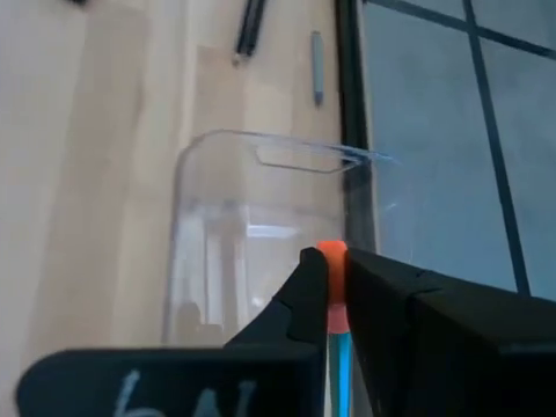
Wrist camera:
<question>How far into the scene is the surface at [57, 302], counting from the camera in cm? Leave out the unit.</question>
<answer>26.6</answer>
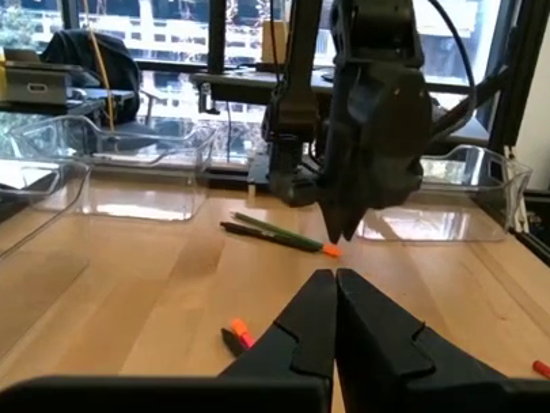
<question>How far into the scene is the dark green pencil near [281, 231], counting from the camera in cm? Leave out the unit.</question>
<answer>58.0</answer>
